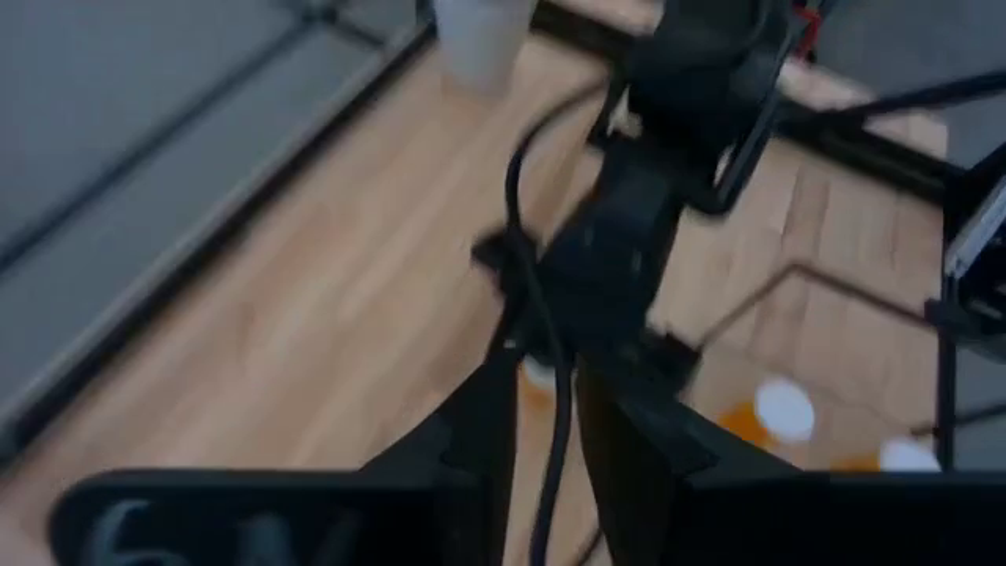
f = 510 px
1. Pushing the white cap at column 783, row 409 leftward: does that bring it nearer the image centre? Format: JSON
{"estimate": "yes"}
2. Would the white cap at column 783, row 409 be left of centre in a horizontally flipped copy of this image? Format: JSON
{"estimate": "yes"}
